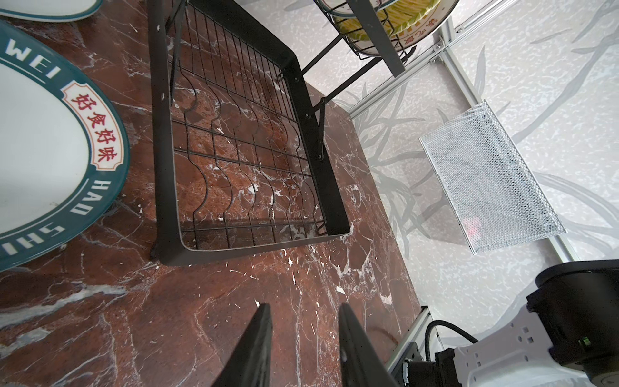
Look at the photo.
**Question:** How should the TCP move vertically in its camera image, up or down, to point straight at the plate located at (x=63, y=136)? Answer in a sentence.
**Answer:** In image space, the end effector points at the plate located at (x=63, y=136) after moving up.

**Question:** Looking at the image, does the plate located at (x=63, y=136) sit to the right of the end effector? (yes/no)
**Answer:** No

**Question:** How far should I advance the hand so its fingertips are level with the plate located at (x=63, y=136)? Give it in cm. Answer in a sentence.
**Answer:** Ignoring sideways offset, the plate located at (x=63, y=136) is ahead of the fingertips along the gripper's axis by 13.2 cm.

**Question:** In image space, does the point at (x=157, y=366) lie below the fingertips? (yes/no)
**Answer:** Yes.

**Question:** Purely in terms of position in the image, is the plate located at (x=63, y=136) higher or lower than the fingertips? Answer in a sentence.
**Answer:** In the image, the plate located at (x=63, y=136) appears higher than the fingertips.

